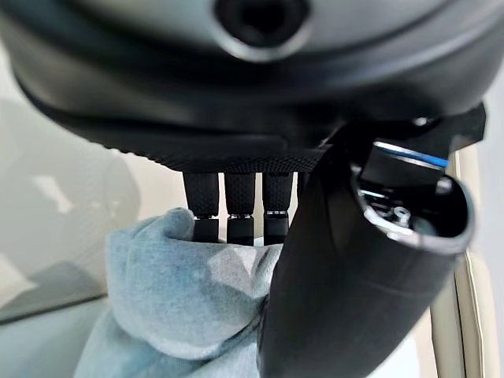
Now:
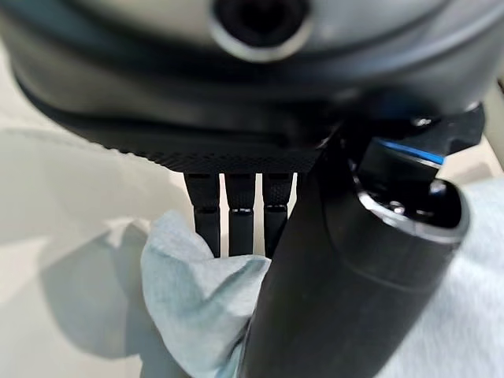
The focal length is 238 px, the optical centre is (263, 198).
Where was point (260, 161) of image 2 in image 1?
on the gripper
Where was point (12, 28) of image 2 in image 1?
on the gripper
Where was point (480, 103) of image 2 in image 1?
on the gripper
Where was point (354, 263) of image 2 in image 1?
on the gripper
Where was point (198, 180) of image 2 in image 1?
on the gripper
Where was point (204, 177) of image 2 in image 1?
on the gripper
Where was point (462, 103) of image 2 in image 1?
on the gripper
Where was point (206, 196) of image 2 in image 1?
on the gripper
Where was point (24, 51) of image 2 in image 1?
on the gripper
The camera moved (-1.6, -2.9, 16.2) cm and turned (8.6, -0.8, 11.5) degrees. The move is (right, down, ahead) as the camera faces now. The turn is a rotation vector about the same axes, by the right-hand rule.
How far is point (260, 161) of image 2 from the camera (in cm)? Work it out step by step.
Match in image 1: it moves with the camera, so can't triangulate
Depth ≈ 8.1 cm
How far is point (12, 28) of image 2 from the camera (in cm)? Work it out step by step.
Match in image 1: it moves with the camera, so can't triangulate
Depth ≈ 4.0 cm
